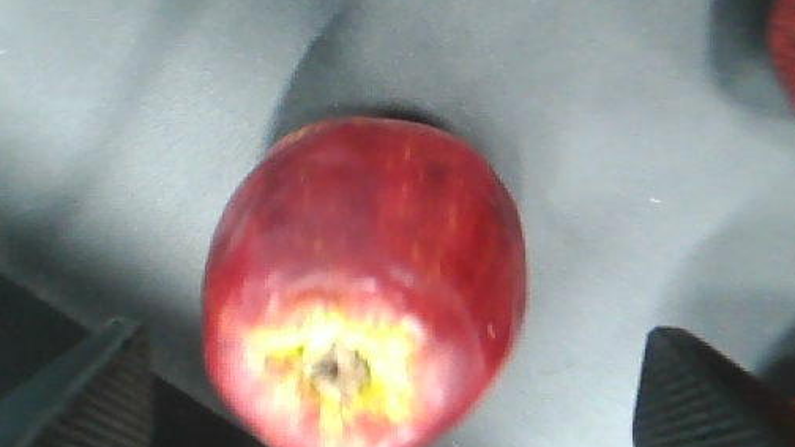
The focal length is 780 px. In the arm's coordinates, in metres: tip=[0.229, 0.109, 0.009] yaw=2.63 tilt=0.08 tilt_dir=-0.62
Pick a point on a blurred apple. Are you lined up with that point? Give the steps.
Blurred apple: at (366, 291)
Going straight down, the gripper lands at: (420, 268)
Error right in the picture ≈ -0.011 m
Error up in the picture ≈ -0.004 m
Picture right, in the arm's axes = (cos(yaw), sin(yaw)) = (cos(2.63), sin(2.63)) = (-0.872, 0.490)
Picture up, in the arm's axes = (-sin(yaw), cos(yaw)) = (-0.490, -0.872)
Move = error right × picture right + error up × picture up = -0.011 × (-0.872, 0.490) + (-0.004) × (-0.490, -0.872) = (0.012, -0.002) m
Goal = tip + move = (0.229, 0.109) + (0.012, -0.002) = (0.241, 0.107) m
Length of the move = √(0.012² + (-0.002)²) = 0.012 m
Lined up (within 0.02 m)? 0.012 < 0.02, so yes
